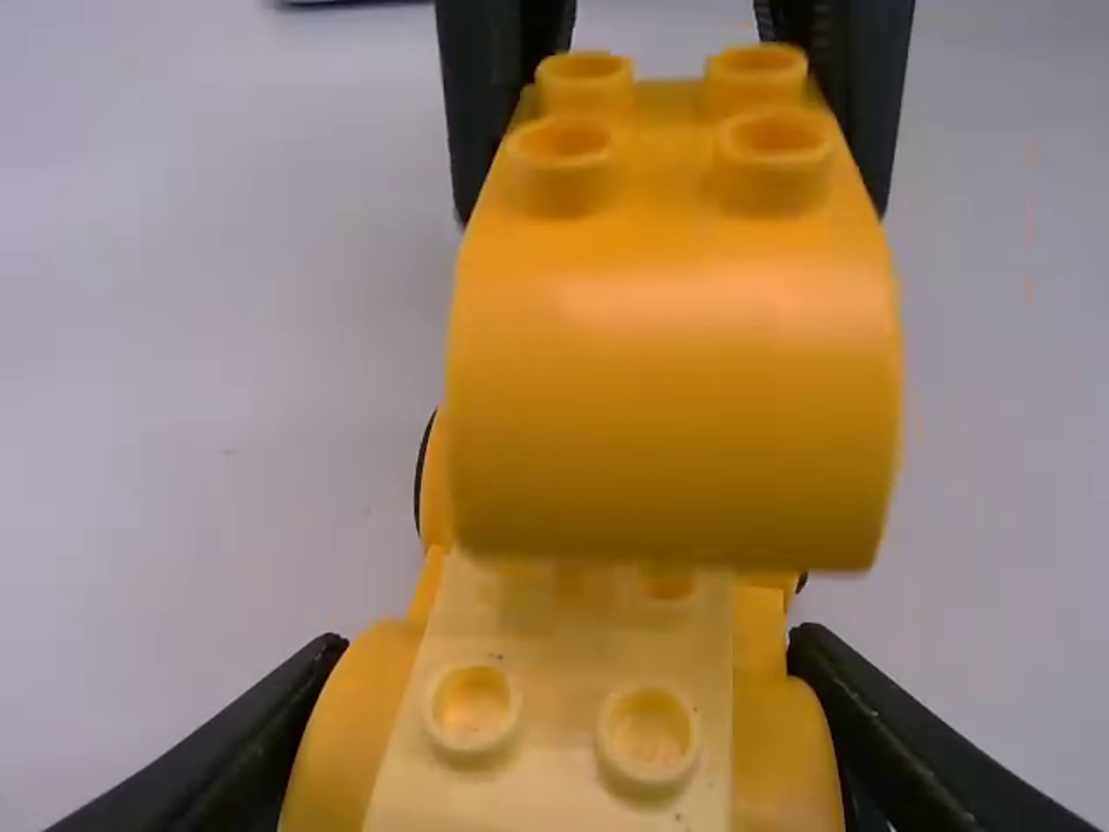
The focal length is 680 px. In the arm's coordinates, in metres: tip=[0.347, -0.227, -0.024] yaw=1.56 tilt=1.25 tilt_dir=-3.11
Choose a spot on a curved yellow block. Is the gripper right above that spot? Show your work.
Curved yellow block: at (676, 399)
Spot straight below the gripper: (572, 668)
Error right in the picture ≈ 0.014 m
Error up in the picture ≈ -0.005 m, ignoring height (the point only appears above the landing spot because of the viewpoint)
Picture right, in the arm's axes = (cos(yaw), sin(yaw)) = (cos(1.56), sin(1.56)) = (0.011, 1.000)
Picture up, in the arm's axes = (-sin(yaw), cos(yaw)) = (-1.000, 0.011)
Move = error right × picture right + error up × picture up = 0.014 × (0.011, 1.000) + (-0.005) × (-1.000, 0.011) = (0.005, 0.014) m
Goal = tip + move = (0.347, -0.227) + (0.005, 0.014) = (0.352, -0.213) m
Distance to move = √(0.005² + 0.014²) = 0.015 m
Lined up (within 0.02 m)? 0.015 < 0.02, so yes
